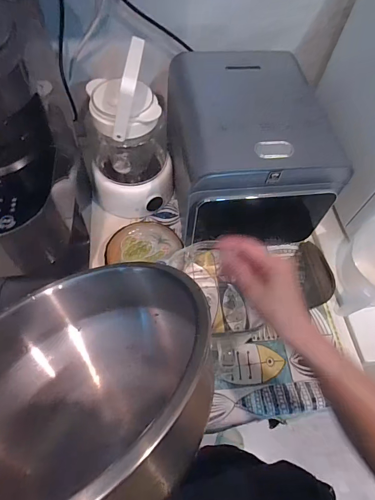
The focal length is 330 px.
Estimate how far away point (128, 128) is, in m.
0.503
